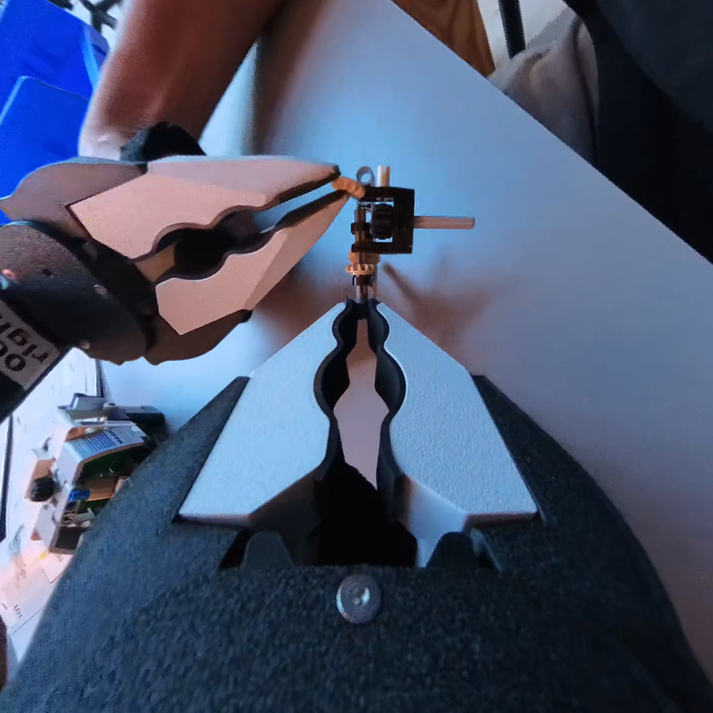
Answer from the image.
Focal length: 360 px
[request] So which is further, the surface at (613, 424) or the surface at (387, 396)?
[reply] The surface at (613, 424).
[request] Compute the depth of the black assembly seen at (382, 219) in camera coordinates.
[reply] Roughly 13.3 cm.
[request] Of the surface at (222, 280) and the surface at (357, 193), which lies nearer to the camera?
[reply] The surface at (357, 193).
[request] Q: distance between the black assembly seen at (382, 219) and the surface at (222, 280)?
[reply] Roughly 6.9 cm.
